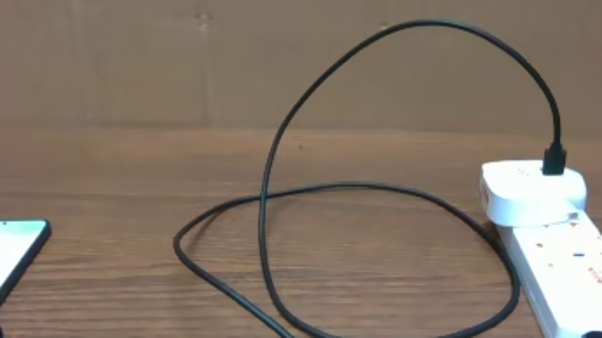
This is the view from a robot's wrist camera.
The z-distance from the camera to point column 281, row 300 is 38.0 centimeters.
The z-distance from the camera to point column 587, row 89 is 58.6 centimeters.
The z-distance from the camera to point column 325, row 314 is 36.7 centimeters.
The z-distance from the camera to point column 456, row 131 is 61.4 centimeters.
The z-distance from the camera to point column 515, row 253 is 39.3 centimeters.
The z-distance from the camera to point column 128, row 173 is 54.6 centimeters.
